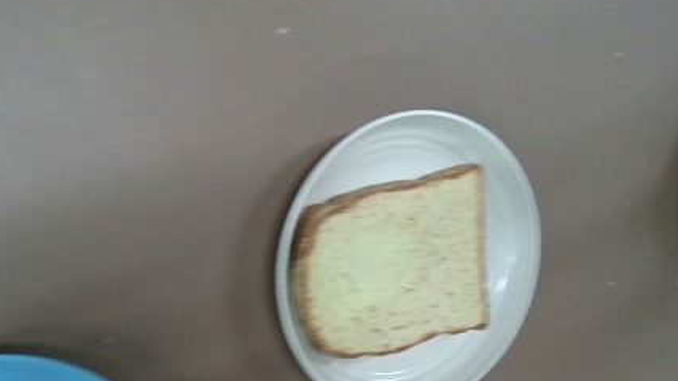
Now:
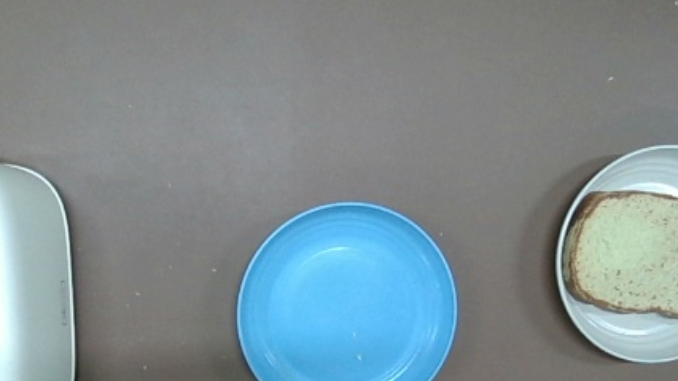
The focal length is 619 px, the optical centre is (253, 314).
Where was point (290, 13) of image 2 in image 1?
out of view
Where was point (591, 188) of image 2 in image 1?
[304, 202]
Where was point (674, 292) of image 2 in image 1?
[447, 306]
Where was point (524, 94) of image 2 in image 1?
[162, 90]
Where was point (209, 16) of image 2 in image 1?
out of view
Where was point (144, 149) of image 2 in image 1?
out of view
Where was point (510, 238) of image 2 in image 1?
[215, 307]
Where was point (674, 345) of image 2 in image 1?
[463, 366]
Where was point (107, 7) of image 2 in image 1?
out of view
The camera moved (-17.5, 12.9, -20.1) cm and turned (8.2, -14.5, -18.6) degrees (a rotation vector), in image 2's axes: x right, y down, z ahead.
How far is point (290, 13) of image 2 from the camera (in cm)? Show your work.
In image 1: out of view, so can't triangulate
Depth: about 53.6 cm
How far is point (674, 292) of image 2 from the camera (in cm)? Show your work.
In image 1: (447, 306)
Lens distortion: small
With the camera's turn undone = (447, 306) rotated by (-8.2, 14.5, 18.6) degrees = (616, 498)
Parallax in y = 498 - 292 = 206 px
Pixels from centre = 498 - 314 = 184 px
Depth = (focal length * move down - pixels from centre * move ahead) / parallax = (619 * 12.9 - 184 * (-20.1)) / 206 = (7985.1 - (-3698.4)) / 206 = 11683.5 / 206 = 56.7 cm
